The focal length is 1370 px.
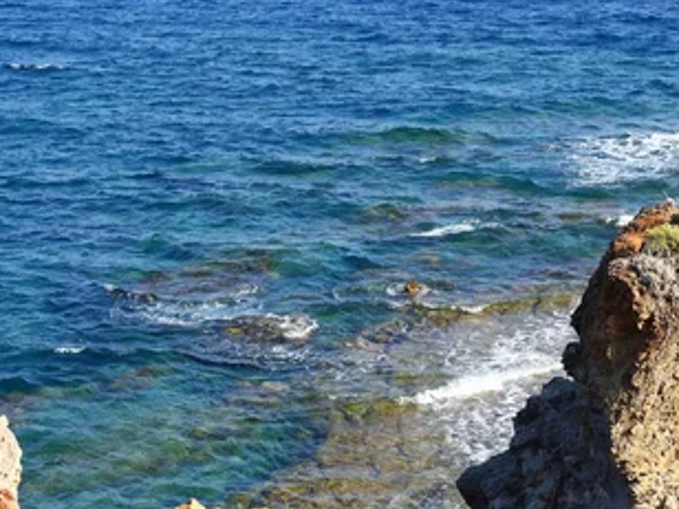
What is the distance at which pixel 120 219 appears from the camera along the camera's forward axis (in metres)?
62.4

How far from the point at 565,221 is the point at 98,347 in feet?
72.7

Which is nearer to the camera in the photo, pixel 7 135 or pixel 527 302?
pixel 527 302

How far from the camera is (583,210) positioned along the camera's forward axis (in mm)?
61702

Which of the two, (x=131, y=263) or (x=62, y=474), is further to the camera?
(x=131, y=263)

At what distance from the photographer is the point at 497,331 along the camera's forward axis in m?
49.1

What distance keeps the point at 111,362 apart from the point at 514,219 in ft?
68.3

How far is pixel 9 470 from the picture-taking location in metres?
21.4

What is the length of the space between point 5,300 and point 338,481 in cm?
1965

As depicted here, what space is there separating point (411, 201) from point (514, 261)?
365 inches

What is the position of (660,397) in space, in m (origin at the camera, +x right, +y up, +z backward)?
(6.46, -2.89, -27.17)

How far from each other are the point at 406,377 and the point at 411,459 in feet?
17.5

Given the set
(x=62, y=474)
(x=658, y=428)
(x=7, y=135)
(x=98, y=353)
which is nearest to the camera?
(x=658, y=428)

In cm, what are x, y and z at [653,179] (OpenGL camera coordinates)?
(1521, 364, -6536)

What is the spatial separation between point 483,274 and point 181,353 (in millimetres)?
13237

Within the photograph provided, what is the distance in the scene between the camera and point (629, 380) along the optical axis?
26828mm

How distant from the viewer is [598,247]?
5672 cm

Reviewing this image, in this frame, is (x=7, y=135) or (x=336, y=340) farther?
(x=7, y=135)

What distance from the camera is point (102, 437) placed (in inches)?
1700

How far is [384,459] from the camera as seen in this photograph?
41009mm

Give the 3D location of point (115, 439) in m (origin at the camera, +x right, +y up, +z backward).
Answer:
(-6.95, -5.78, -43.07)

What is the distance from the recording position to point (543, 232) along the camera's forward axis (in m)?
58.8

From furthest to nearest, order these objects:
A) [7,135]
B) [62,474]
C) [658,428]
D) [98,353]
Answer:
1. [7,135]
2. [98,353]
3. [62,474]
4. [658,428]
